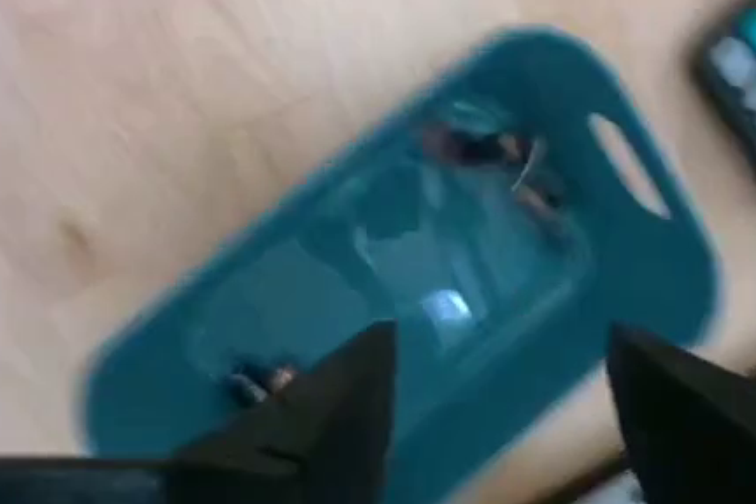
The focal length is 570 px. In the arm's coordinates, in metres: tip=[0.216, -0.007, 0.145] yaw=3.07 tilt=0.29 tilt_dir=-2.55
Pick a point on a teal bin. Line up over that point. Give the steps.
Teal bin: pixel (402, 239)
Going straight down, the gripper lands at: (399, 225)
Error right in the image ≈ 0.001 m
Error up in the image ≈ -0.006 m
Image right, in the arm's axes = (cos(yaw), sin(yaw)) = (cos(3.07), sin(3.07)) = (-0.997, 0.072)
Image up, in the arm's axes = (-sin(yaw), cos(yaw)) = (-0.072, -0.997)
Move = error right · image right + error up · image up = 0.001 · (-0.997, 0.072) + (-0.006) · (-0.072, -0.997) = (-0.001, 0.006) m
New position = tip + move = (0.216, -0.007) + (-0.001, 0.006) = (0.215, -0.001) m
Distance to move = √((-0.001)² + 0.006²) = 0.006 m
Lined up to begin with (within 0.02 m)? 0.006 < 0.02, so yes
